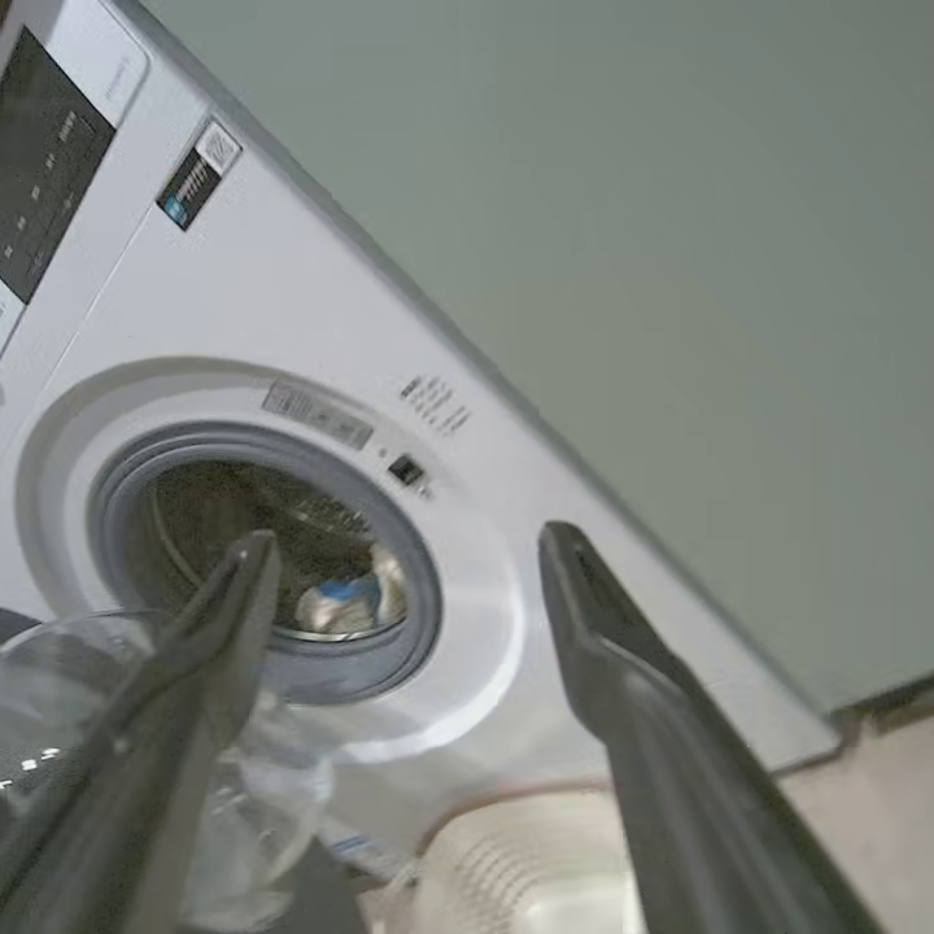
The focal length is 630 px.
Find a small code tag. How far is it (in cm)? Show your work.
Pixel: (291, 404)
Edges: (268, 392), (369, 436)
Apparent size = √((369 − 268)² + (436 − 392)²) = 110 px
True size ≈ 7.8 cm
Depth = focal length × true size ÷ apparent size = 630 × 7.8 ÷ 110 = 44.7 cm
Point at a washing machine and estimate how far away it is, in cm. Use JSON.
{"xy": [175, 378], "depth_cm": 45.6}
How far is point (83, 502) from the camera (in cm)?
54.7
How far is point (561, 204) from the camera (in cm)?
33.7
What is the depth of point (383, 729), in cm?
65.0
